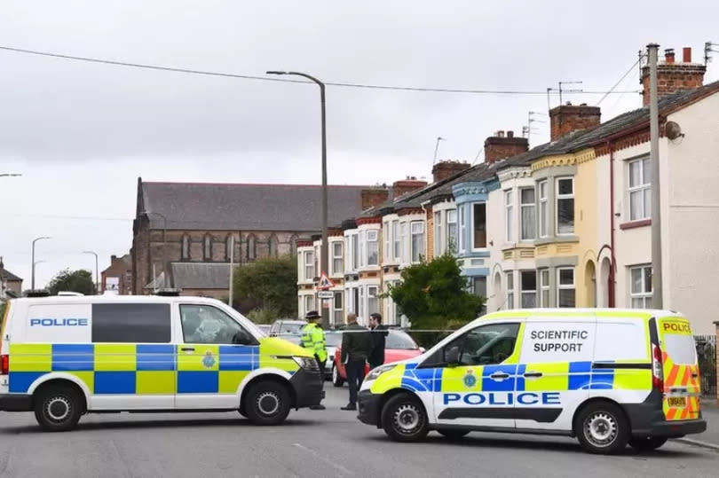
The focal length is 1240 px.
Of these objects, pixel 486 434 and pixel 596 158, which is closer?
pixel 486 434

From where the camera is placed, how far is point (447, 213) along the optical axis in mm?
47062

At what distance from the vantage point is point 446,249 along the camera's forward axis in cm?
4622

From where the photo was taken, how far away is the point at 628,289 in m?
31.6

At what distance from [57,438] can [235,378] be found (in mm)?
2681

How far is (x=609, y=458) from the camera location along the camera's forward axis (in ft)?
47.1

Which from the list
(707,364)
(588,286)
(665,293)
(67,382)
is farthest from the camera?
(588,286)

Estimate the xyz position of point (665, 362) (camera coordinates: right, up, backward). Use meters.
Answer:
(3.56, -1.44, -14.48)

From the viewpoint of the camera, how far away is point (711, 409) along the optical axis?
862 inches

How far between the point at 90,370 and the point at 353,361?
500 centimetres

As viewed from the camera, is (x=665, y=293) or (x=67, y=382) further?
(x=665, y=293)

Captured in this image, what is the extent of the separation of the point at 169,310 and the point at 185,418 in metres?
2.80

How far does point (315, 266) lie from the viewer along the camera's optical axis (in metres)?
73.2

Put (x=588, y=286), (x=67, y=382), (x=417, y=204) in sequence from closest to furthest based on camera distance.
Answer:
(x=67, y=382) < (x=588, y=286) < (x=417, y=204)

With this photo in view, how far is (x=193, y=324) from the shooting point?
17.9 metres

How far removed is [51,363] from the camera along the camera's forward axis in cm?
1736

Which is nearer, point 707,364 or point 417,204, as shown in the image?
point 707,364

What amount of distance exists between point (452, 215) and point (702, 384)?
2286cm

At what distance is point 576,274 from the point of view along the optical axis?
35125mm

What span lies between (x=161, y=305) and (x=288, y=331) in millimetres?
17910

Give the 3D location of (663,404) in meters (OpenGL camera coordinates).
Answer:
(3.52, -1.92, -14.39)

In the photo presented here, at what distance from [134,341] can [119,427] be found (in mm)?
1376

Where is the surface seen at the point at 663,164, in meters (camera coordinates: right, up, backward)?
(7.20, 1.76, -29.45)
